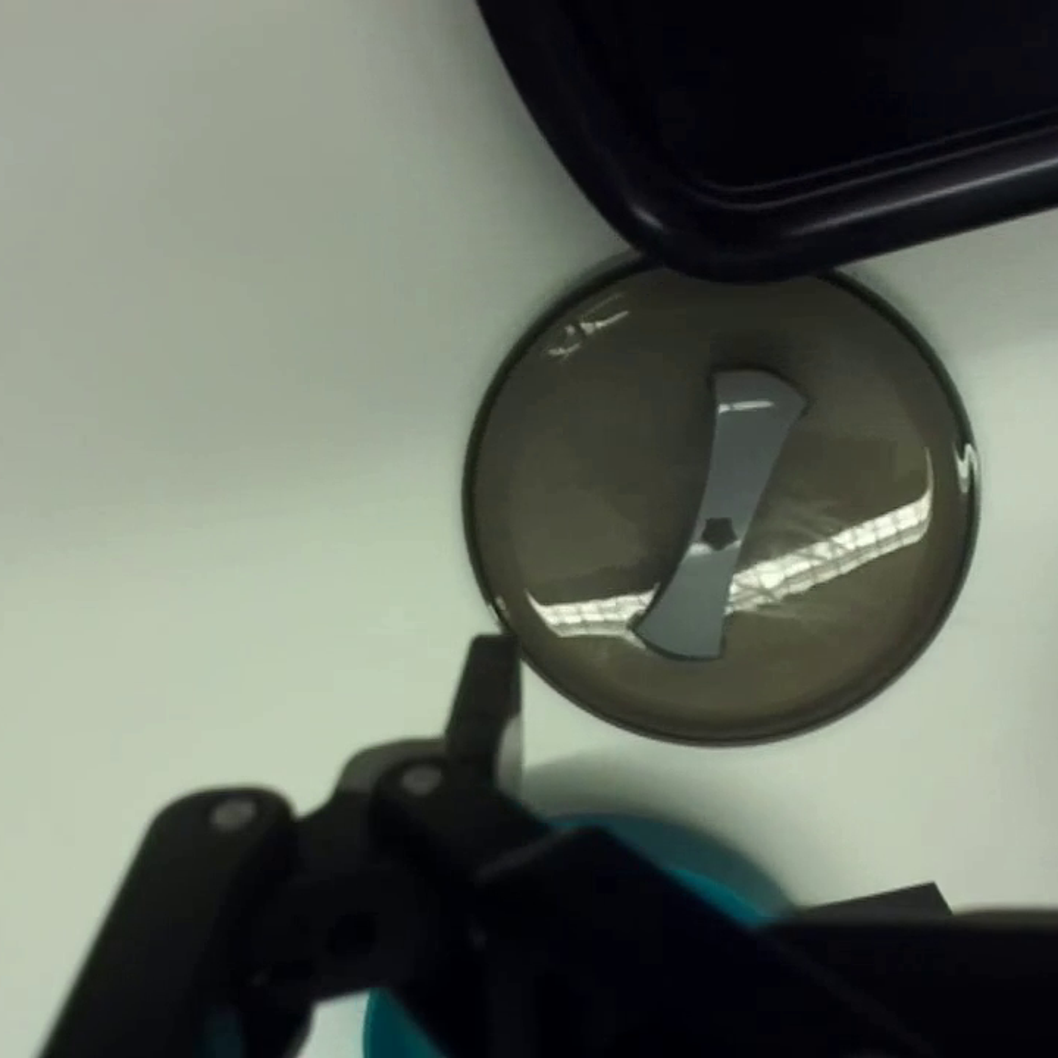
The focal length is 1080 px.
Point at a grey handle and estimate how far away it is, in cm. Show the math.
Location: (735, 484)
Endpoints: (676, 657), (764, 372)
Size in pixels = sqrt((764 - 676)**2 + (657 - 372)**2) = 298 px
Actual size ~ 6.8 cm
Distance from the camera = focal length * actual size / size in pixels = 1080 * 6.8 / 298 = 24.6 cm
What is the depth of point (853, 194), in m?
0.193
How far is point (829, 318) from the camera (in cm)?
22.4
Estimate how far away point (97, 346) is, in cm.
24.1
